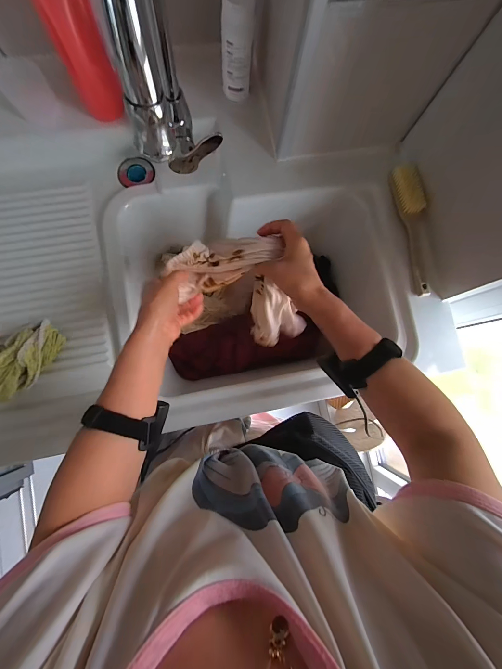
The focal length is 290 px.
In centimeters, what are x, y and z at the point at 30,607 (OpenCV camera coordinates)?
(-14.6, 18.1, 18.6)

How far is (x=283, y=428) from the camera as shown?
444 mm

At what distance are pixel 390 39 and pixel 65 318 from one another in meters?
0.614

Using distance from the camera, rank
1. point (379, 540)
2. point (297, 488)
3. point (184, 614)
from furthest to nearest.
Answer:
point (297, 488)
point (379, 540)
point (184, 614)

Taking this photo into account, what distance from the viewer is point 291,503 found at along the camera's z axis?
0.857 feet

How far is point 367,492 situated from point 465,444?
6.85 inches

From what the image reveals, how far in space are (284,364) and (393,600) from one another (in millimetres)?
449

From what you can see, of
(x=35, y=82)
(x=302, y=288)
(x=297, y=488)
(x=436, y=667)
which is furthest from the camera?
(x=35, y=82)

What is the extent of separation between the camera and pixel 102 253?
1.676 ft

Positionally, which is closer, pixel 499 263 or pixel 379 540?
pixel 379 540

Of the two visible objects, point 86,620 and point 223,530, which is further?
point 223,530

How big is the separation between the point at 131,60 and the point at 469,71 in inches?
17.95

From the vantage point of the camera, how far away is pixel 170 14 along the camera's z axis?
0.497 m

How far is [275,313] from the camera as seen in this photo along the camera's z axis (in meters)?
0.504

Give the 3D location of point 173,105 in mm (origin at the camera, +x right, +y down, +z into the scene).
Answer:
(-107, -316, 421)

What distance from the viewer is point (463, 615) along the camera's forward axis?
0.162m

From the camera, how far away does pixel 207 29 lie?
20.99 inches

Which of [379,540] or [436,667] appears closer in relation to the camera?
[436,667]

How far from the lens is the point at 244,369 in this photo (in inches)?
25.32

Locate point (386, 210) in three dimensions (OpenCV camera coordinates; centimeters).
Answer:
(23.7, -21.6, 51.8)

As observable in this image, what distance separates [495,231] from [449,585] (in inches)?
18.46

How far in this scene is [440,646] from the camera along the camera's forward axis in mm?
153

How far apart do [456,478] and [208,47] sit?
70.3cm
